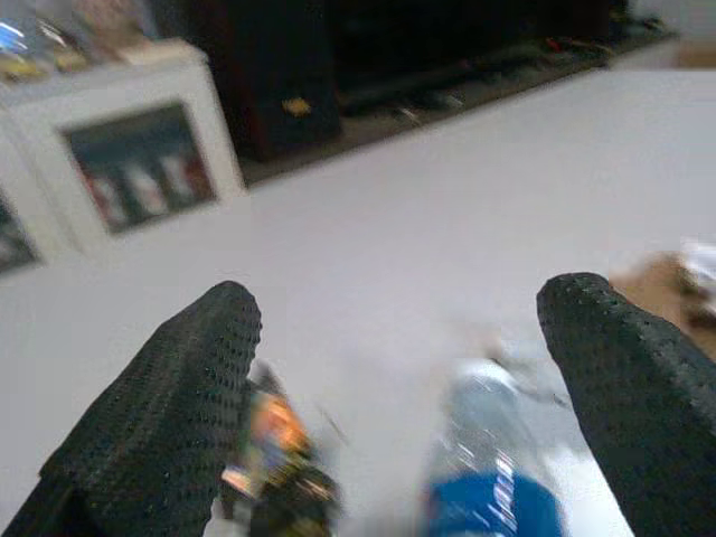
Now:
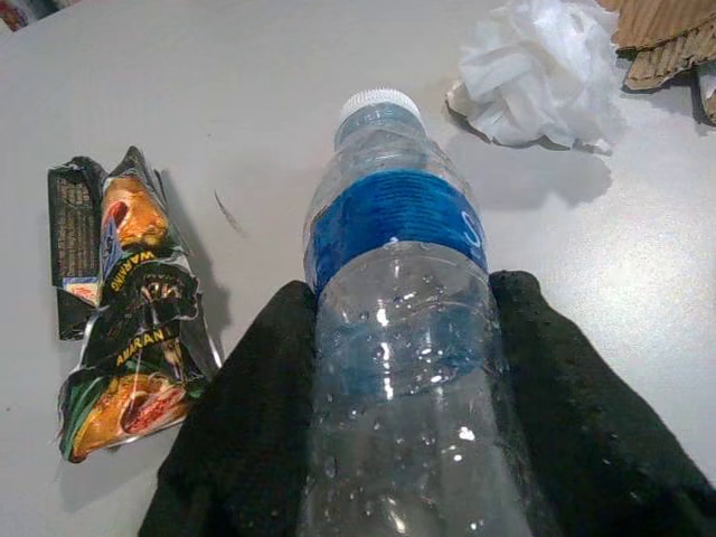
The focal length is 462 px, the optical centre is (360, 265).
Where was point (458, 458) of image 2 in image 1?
out of view
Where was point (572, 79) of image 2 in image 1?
hidden
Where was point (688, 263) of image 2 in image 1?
hidden
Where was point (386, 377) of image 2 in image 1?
out of view
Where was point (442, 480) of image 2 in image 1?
out of view
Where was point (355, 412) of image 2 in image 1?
out of view
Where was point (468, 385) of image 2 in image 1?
out of view
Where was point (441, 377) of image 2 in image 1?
out of view
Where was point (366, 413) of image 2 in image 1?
out of view
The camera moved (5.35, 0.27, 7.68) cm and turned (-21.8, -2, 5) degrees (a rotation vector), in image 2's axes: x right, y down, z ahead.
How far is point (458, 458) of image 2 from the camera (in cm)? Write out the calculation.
In image 1: out of view, so can't triangulate
Depth by eye: about 6.5 cm
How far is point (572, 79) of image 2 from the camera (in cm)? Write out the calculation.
In image 1: hidden, so can't triangulate
Depth by eye: about 16.0 cm
